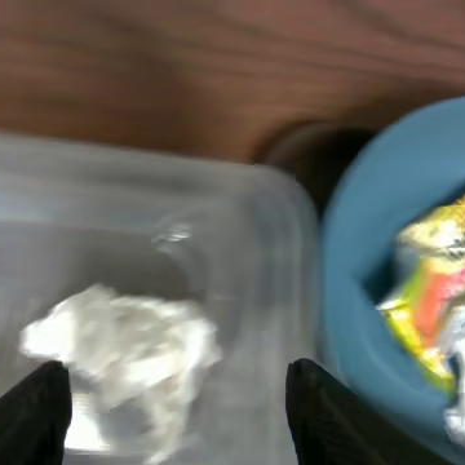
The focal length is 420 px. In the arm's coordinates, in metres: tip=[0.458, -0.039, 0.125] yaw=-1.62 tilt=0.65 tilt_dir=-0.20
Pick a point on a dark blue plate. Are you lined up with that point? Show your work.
Dark blue plate: at (359, 270)
Where the gripper would land if it went straight down: (148, 350)
Gap right in the picture ≈ 0.120 m
Gap up in the picture ≈ 0.041 m
Picture right, in the arm's axes = (cos(yaw), sin(yaw)) = (cos(-1.62), sin(-1.62)) = (-0.049, -0.999)
Picture up, in the arm's axes = (-sin(yaw), cos(yaw)) = (0.999, -0.049)
Move = gap right * picture right + gap up * picture up = 0.120 * (-0.049, -0.999) + 0.041 * (0.999, -0.049) = (0.035, -0.122) m
Goal = tip + move = (0.458, -0.039) + (0.035, -0.122) = (0.493, -0.161) m
Distance to move = sqrt(0.035^2 + (-0.122)^2) = 0.127 m
Lined up (within 0.02 m)? 0.127 >= 0.02, so no
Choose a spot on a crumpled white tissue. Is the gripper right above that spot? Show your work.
Crumpled white tissue: at (127, 348)
Where the gripper would land if it went straight down: (148, 350)
Gap right in the picture ≈ -0.009 m
Gap up in the picture ≈ 0.002 m
Picture right, in the arm's axes = (cos(yaw), sin(yaw)) = (cos(-1.62), sin(-1.62)) = (-0.049, -0.999)
Picture up, in the arm's axes = (-sin(yaw), cos(yaw)) = (0.999, -0.049)
Move = gap right * picture right + gap up * picture up = -0.009 * (-0.049, -0.999) + 0.002 * (0.999, -0.049) = (0.002, 0.009) m
Goal = tip + move = (0.458, -0.039) + (0.002, 0.009) = (0.460, -0.030) m
Distance to move = sqrt(0.002^2 + 0.009^2) = 0.009 m
Lined up (within 0.02 m)? 0.009 < 0.02, so yes
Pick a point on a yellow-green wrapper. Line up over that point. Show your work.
Yellow-green wrapper: at (463, 264)
Where the gripper would land if it went straight down: (148, 350)
Gap right in the picture ≈ 0.173 m
Gap up in the picture ≈ 0.045 m
Picture right, in the arm's axes = (cos(yaw), sin(yaw)) = (cos(-1.62), sin(-1.62)) = (-0.049, -0.999)
Picture up, in the arm's axes = (-sin(yaw), cos(yaw)) = (0.999, -0.049)
Move = gap right * picture right + gap up * picture up = 0.173 * (-0.049, -0.999) + 0.045 * (0.999, -0.049) = (0.036, -0.175) m
Goal = tip + move = (0.458, -0.039) + (0.036, -0.175) = (0.494, -0.214) m
Distance to move = sqrt(0.036^2 + (-0.175)^2) = 0.179 m
Lined up before the move (within 0.02 m)? 0.179 >= 0.02, so no
